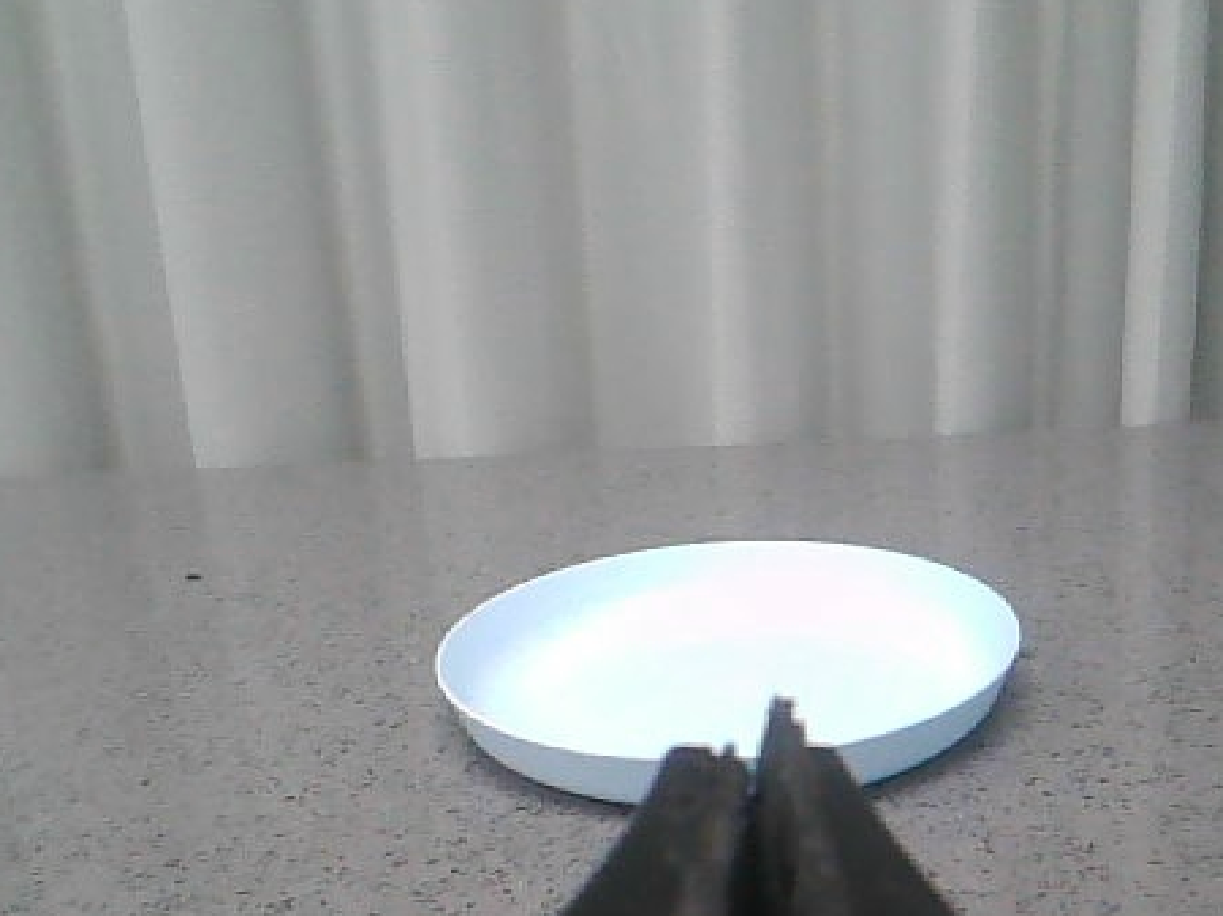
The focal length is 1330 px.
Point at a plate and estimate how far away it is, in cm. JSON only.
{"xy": [607, 664], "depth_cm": 45.6}
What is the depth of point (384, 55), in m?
0.696
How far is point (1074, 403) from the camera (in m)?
0.771
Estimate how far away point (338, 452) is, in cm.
77.0
